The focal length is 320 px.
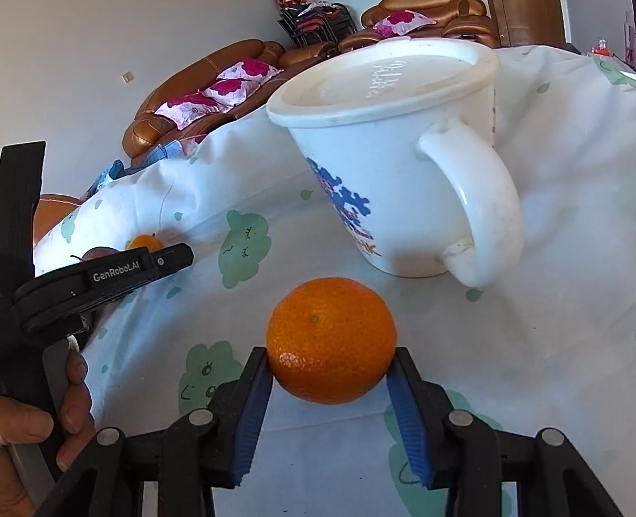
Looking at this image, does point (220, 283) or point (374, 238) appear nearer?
point (374, 238)

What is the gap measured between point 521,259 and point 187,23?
3.642 meters

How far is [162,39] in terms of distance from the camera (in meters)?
2.300

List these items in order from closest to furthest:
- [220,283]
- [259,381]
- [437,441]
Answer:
[437,441]
[259,381]
[220,283]

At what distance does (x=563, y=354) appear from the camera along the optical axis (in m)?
0.099

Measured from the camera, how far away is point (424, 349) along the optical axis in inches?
5.10

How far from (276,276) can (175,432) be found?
0.132 meters

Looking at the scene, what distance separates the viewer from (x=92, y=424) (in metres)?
0.127

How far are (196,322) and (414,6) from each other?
3.722 metres

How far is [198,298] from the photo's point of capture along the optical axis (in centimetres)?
20.8

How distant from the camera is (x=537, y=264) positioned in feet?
0.424

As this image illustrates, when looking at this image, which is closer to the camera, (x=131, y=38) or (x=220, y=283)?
(x=220, y=283)

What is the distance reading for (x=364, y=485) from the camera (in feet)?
0.322

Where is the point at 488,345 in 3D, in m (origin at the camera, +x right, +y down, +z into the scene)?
(0.072, 0.036, 0.119)

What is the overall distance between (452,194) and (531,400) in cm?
8.6

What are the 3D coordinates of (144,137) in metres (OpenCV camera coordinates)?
(-1.354, -0.951, 2.132)

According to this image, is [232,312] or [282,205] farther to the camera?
[282,205]

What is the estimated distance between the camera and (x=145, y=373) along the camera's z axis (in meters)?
0.177

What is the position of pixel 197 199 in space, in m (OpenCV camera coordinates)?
(-0.099, -0.049, 0.249)

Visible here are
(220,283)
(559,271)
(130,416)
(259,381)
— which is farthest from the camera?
(220,283)

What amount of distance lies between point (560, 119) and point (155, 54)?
3281 millimetres

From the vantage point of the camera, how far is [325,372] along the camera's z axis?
97 millimetres

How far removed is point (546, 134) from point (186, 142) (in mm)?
1603
